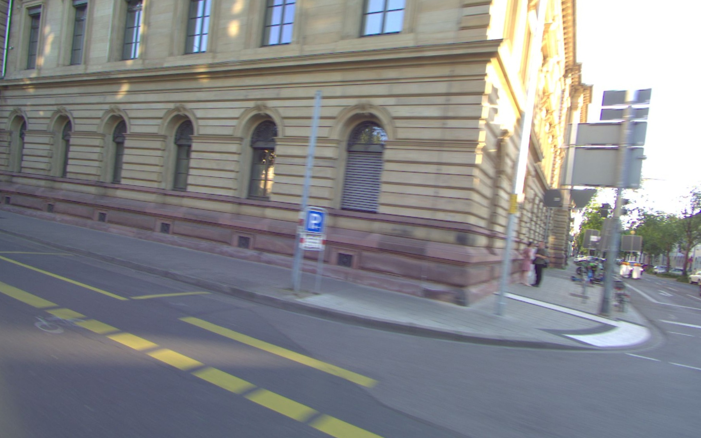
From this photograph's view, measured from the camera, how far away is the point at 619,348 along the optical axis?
7.45 m

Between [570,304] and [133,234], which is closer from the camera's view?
[570,304]

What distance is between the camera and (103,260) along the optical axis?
380 inches

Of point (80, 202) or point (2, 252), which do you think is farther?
point (80, 202)

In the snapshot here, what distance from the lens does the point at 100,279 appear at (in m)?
7.35

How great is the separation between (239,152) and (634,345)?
11216mm

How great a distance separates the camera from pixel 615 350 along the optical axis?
24.0 ft

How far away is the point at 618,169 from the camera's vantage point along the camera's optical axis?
11018mm

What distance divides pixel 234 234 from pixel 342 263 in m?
3.68

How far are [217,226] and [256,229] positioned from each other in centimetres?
163

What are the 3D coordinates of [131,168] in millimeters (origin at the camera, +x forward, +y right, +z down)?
(14150, -8008, -1762)

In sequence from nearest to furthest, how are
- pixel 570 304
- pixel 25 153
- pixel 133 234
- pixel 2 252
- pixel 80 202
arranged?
pixel 2 252, pixel 570 304, pixel 133 234, pixel 80 202, pixel 25 153

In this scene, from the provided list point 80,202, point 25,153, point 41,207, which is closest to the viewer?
point 80,202

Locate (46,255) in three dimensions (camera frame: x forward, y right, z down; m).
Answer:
(9.11, -7.22, 0.85)

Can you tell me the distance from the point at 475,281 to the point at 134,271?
798cm

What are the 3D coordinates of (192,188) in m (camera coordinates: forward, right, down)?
(12.81, -5.26, -0.96)

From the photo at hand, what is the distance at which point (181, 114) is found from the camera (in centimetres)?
1315

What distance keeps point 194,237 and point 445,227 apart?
8061 millimetres

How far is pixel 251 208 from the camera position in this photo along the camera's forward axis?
475 inches

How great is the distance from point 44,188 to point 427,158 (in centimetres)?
1636

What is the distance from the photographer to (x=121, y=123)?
49.9 feet

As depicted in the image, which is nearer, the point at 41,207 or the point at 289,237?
the point at 289,237

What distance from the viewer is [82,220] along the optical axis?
14.9 m
